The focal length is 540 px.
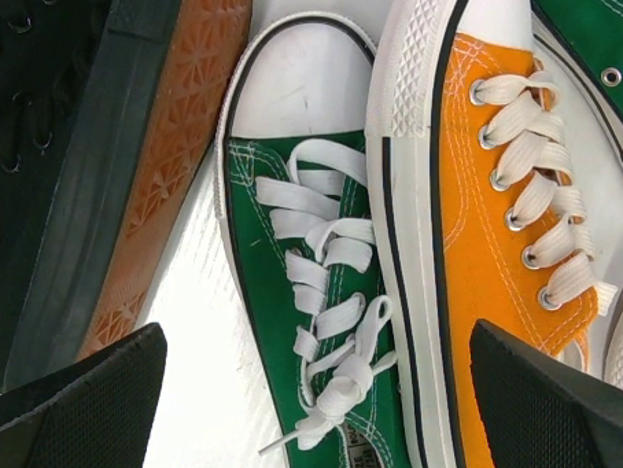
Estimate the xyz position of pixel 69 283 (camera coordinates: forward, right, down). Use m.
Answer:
(0.199, -0.090, 0.018)

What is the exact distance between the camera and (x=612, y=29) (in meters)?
0.229

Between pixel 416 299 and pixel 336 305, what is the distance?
0.035 m

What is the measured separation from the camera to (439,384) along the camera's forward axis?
7.85 inches

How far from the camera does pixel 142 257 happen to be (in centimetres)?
23.1

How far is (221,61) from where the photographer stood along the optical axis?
8.83 inches

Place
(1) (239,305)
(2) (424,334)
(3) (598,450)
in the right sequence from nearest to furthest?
(3) (598,450), (2) (424,334), (1) (239,305)

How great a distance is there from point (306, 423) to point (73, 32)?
18.2 cm

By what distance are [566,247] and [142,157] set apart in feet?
0.510

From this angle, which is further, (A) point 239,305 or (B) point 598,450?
(A) point 239,305

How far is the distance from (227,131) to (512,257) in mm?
132

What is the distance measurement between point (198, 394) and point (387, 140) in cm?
16.9

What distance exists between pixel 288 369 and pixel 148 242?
0.082 meters

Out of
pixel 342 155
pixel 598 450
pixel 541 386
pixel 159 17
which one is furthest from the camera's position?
pixel 342 155

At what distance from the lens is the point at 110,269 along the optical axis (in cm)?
20.3

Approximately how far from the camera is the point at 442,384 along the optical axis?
199mm

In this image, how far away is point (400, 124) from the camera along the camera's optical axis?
0.622ft

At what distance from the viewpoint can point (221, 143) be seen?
24.5 centimetres

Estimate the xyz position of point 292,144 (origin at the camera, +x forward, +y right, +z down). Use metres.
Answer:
(0.227, -0.008, -0.037)

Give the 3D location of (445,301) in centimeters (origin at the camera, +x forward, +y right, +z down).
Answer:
(19.2, 4.8, 2.4)

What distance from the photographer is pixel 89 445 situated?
3.91 inches

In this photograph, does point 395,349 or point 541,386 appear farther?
point 395,349

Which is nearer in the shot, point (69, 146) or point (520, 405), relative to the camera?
point (520, 405)
